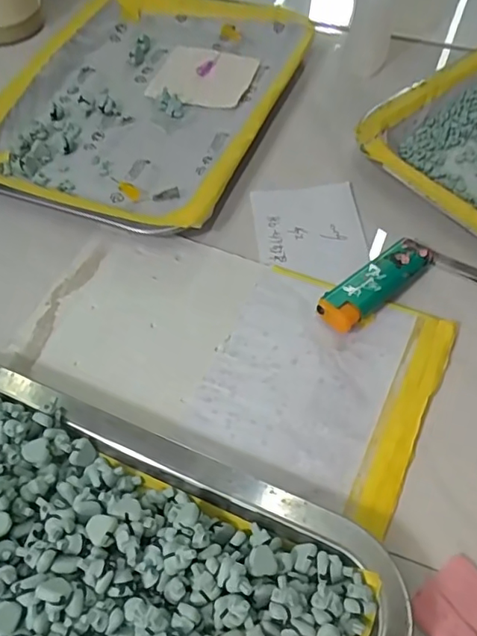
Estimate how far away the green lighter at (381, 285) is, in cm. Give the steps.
Edge pixels: (324, 322), (428, 248)
True size ≈ 7.0 cm
Apparent size = √((428 − 324)² + (322 − 248)²) = 128 px
Focal length ≈ 540 px
Distance from the camera = focal length × true size / apparent size = 540 × 7.0 / 128 = 29.5 cm
